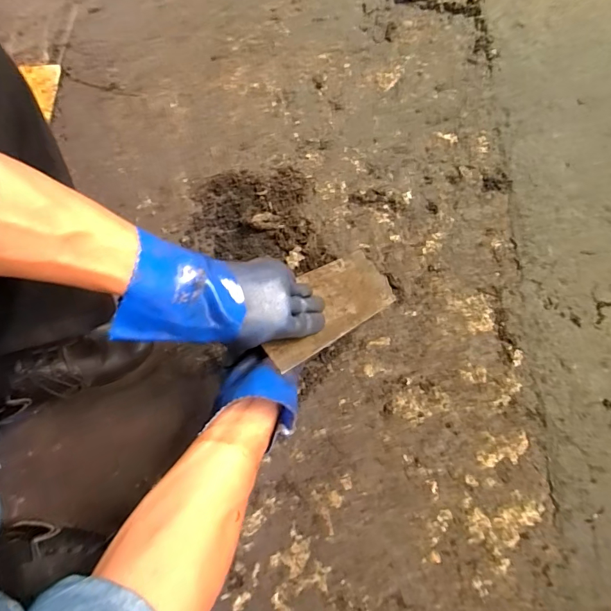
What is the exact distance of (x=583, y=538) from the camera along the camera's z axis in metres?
0.534

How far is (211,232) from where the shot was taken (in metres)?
0.667

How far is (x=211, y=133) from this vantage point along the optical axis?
0.724 meters

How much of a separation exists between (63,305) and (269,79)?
22.01 inches

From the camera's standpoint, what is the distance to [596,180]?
2.220ft

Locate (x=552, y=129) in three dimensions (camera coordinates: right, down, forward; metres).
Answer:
(0.435, -0.309, 0.705)

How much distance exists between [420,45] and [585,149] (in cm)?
36.2

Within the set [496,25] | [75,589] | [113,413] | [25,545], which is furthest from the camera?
[496,25]

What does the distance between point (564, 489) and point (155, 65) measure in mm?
992

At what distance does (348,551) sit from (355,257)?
419 millimetres

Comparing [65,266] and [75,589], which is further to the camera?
[65,266]

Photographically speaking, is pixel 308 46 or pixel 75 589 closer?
pixel 75 589

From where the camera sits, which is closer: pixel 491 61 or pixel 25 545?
pixel 25 545

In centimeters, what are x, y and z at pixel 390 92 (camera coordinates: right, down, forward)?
(15.8, -39.7, 74.6)

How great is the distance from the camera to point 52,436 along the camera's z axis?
0.585m

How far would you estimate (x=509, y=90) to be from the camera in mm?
730

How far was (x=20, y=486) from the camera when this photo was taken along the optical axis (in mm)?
568

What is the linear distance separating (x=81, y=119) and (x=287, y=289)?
59.4 cm

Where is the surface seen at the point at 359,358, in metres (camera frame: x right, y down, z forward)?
(0.081, 0.080, 0.606)

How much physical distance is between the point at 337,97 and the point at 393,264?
34.6cm

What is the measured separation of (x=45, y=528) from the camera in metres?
0.489

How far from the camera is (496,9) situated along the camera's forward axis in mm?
786

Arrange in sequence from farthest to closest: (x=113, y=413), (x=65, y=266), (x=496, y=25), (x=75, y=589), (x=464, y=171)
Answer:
1. (x=496, y=25)
2. (x=464, y=171)
3. (x=113, y=413)
4. (x=65, y=266)
5. (x=75, y=589)
